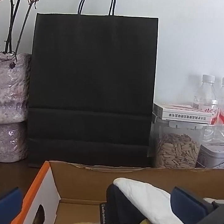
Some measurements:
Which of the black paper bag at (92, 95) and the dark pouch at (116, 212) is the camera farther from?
The black paper bag.
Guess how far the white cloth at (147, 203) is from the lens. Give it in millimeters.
199 millimeters.
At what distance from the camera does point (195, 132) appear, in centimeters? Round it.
47 centimeters.
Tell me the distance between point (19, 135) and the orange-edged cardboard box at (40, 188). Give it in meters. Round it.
0.25 meters.
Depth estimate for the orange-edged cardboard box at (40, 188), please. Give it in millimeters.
271 millimeters.
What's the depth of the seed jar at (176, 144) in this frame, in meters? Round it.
0.48 meters.
